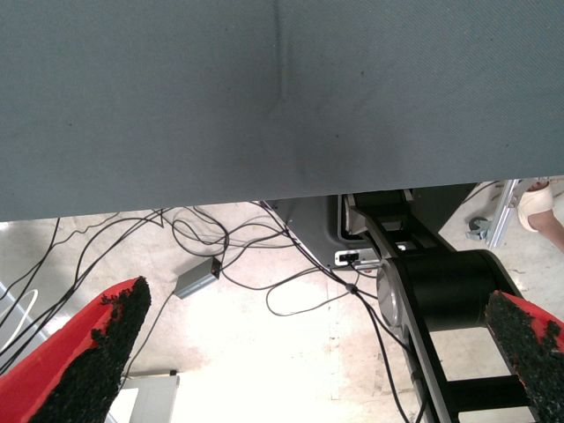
Looking through the camera, the point at (321, 173) is about 223 millimeters away.
Looking through the camera, the point at (413, 36) is about 179 millimeters away.
Looking through the camera, the point at (300, 18) is about 171 millimeters away.
